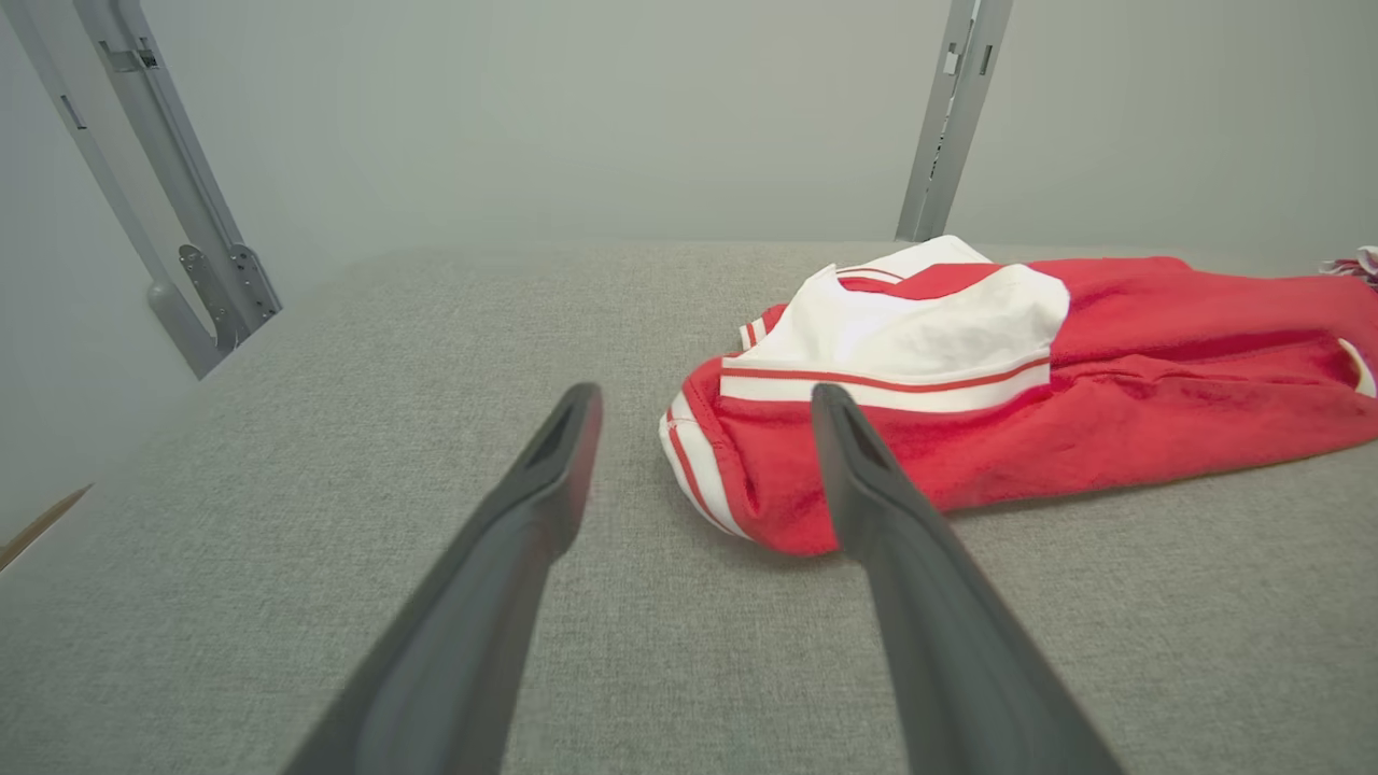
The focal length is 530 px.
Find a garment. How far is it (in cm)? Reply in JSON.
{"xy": [1077, 365], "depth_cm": 25.5}
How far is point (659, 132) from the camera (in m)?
0.690
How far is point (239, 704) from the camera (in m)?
0.164
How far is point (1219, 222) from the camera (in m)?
0.788
